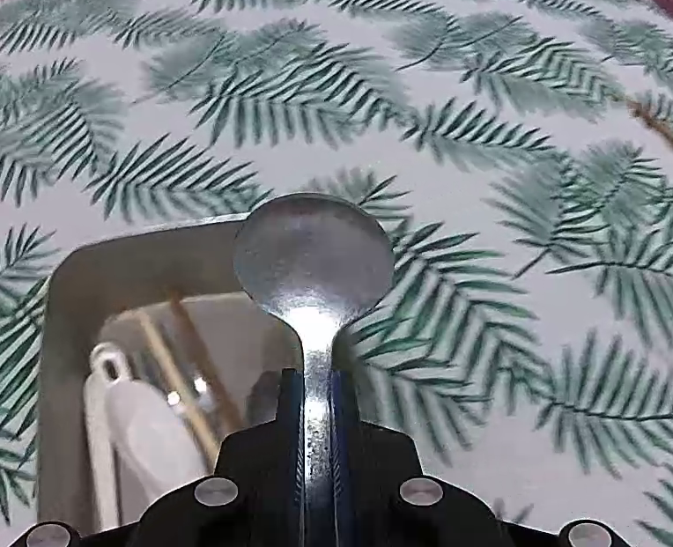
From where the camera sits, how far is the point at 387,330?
26.6 cm

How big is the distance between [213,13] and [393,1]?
0.579ft

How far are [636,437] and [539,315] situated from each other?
3.32 inches

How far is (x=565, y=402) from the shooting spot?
0.803 feet

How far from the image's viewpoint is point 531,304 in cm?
27.9

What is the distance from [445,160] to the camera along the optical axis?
1.129 ft

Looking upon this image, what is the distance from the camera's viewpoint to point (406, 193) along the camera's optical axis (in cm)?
32.4

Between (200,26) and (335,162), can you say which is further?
(200,26)

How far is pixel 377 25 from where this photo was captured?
1.485ft

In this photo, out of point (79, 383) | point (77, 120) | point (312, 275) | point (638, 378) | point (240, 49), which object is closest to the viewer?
point (312, 275)

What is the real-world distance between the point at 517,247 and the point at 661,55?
1.215 feet

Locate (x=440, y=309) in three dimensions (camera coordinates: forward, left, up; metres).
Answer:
(0.276, -0.054, -0.019)

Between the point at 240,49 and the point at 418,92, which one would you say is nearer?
the point at 418,92

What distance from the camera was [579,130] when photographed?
374mm

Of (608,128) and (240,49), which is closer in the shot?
(608,128)

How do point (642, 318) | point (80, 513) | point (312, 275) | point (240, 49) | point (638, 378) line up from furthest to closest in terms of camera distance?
point (240, 49) > point (642, 318) > point (638, 378) > point (80, 513) > point (312, 275)

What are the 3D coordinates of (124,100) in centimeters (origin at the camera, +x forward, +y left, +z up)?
(37.4, 16.0, 13.0)

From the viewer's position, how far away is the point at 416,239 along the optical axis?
0.995 ft

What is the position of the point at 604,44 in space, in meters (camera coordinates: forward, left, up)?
(0.470, -0.277, 0.230)

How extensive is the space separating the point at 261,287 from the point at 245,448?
58 millimetres

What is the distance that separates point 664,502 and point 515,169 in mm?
227

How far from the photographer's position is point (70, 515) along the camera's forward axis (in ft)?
0.580

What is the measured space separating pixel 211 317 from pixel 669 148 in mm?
371
